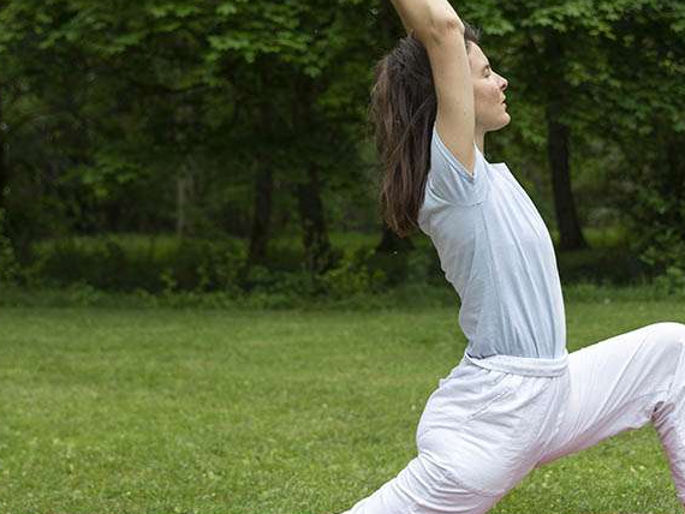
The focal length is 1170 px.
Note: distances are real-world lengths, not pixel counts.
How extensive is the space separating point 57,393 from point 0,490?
9.00 feet

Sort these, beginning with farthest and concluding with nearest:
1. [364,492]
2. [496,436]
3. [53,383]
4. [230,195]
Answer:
[230,195], [53,383], [364,492], [496,436]

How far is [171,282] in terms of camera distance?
14819 millimetres

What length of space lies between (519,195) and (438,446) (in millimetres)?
797

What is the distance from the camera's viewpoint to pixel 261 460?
594 cm

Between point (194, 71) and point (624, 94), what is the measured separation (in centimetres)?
564

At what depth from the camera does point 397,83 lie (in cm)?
351

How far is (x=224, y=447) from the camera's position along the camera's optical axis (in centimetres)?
626

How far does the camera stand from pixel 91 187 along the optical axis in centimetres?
1604

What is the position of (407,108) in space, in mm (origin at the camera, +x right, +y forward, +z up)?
(196, 3490, 444)

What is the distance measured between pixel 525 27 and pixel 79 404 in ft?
24.8

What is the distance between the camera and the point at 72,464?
19.4 feet

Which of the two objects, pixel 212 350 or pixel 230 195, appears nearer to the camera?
pixel 212 350

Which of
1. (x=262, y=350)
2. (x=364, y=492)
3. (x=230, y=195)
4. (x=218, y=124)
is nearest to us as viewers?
(x=364, y=492)

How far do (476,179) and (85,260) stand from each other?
1318cm

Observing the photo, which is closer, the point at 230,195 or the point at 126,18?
the point at 126,18

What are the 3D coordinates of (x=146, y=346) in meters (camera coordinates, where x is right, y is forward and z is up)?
(-1.73, 10.52, -0.79)

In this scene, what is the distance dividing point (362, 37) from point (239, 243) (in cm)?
420

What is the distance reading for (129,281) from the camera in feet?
51.1

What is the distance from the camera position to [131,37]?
1289 centimetres

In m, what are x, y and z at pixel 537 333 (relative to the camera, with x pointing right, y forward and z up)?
(0.59, 3.48, -0.23)

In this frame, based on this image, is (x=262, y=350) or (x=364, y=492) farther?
(x=262, y=350)

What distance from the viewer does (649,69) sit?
557 inches
